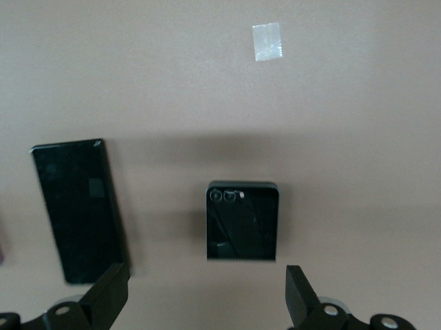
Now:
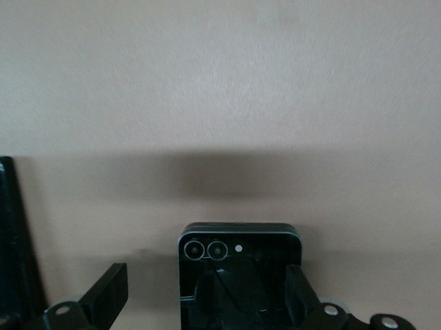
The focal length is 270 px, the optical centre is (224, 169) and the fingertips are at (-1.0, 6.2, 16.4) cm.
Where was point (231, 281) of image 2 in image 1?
[238, 213]
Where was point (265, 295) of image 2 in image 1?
[257, 223]
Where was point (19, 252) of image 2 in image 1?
[110, 199]
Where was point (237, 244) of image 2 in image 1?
[241, 193]
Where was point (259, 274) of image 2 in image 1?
[255, 210]
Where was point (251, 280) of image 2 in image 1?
[250, 213]
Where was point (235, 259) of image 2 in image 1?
[239, 202]
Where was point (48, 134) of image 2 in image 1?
[125, 125]
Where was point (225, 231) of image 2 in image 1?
[233, 185]
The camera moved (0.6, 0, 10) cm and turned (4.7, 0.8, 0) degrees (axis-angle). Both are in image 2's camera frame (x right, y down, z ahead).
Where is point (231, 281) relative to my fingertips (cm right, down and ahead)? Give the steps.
Same point in image 1: (238, 213)
Lens distortion: small
Corrected for the turn = (238, 213) rotated by (-4.7, -0.8, 0) degrees = (234, 236)
Shift in y = 236 - 281 = -45 px
Pixels from centre = 236 - 169 = 67 px
Depth = (focal length * move down - pixels from centre * move ahead) / shift = (270 * 0 - 67 * 10) / (-45) = (0 - 670) / (-45) = -670 / (-45) = 14.9 cm
Right of the camera = (x - centre x) * depth / focal length = (231 - 224) * 14.9 / 270 = 0.4 cm
Down from the camera = (y - centre y) * depth / focal length = (281 - 169) * 14.9 / 270 = 6.2 cm
Offset = (right, down, depth) - fingertips = (0.4, 6.2, 14.9) - (-1.0, 6.2, 16.4) = (1.4, 0.0, -1.5) cm
If I closed now, would that point be between the fingertips? yes
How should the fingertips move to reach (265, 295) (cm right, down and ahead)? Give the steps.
Same point in image 1: (257, 223)
Lens distortion: small
Corrected for the turn = (257, 223) rotated by (-4.7, -0.8, 0) degrees = (254, 246)
Shift in y = 246 - 295 = -49 px
Pixels from centre = 246 - 169 = 77 px
Depth = (focal length * move down - pixels from centre * move ahead) / shift = (270 * 0 - 77 * 10) / (-49) = (0 - 770) / (-49) = -770 / (-49) = 15.7 cm
Right of the camera = (x - centre x) * depth / focal length = (265 - 224) * 15.7 / 270 = 2.4 cm
Down from the camera = (y - centre y) * depth / focal length = (295 - 169) * 15.7 / 270 = 7.3 cm
Offset = (right, down, depth) - fingertips = (2.4, 7.3, 15.7) - (-1.0, 6.2, 16.4) = (3.4, 1.1, -0.7) cm
If I closed now, would that point be between the fingertips? maybe
